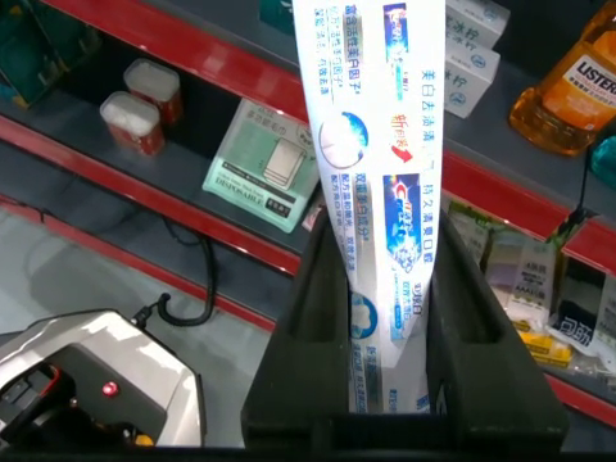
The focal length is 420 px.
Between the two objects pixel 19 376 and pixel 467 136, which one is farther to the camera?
pixel 19 376

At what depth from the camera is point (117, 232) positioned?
1.129 meters

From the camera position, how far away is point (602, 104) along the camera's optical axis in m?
0.321

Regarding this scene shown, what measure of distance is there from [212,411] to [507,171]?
101.1cm

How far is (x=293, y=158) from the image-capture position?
2.385 feet

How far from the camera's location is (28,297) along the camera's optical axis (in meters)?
1.144

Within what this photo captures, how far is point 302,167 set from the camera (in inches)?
28.65

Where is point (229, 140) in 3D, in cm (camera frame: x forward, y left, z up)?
(74.2, 13.9, 15.7)

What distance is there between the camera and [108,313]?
99.2 cm

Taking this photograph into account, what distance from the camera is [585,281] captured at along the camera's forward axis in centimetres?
69.9

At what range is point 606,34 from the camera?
28.4cm

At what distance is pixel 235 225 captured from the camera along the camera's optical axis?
0.766 metres

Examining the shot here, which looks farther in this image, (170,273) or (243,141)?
(170,273)

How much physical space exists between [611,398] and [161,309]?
1.047 metres

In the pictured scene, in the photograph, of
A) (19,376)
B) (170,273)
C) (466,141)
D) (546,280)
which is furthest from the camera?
(170,273)

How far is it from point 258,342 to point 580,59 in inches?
40.58

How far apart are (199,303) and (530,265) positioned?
2.793 feet

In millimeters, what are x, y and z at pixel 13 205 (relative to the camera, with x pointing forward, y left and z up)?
(1162, 774, 66)

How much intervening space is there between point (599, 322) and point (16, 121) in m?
1.075

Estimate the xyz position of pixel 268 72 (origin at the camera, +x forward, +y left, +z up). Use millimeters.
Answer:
(374, 35, 140)

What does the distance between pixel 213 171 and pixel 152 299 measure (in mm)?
551

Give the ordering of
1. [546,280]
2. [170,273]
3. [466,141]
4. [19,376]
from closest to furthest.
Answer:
[466,141], [546,280], [19,376], [170,273]

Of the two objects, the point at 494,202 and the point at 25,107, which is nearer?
the point at 494,202
